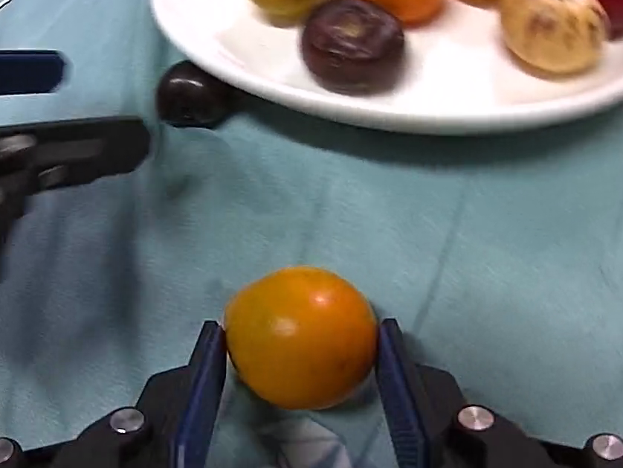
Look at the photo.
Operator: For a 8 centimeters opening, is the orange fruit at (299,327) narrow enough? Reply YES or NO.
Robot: YES.
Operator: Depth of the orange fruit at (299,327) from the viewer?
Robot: 10.5 centimeters.
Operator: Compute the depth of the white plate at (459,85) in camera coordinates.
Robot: 16.5 centimeters.
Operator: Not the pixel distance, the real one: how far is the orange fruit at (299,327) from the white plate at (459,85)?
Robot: 11.6 centimeters.
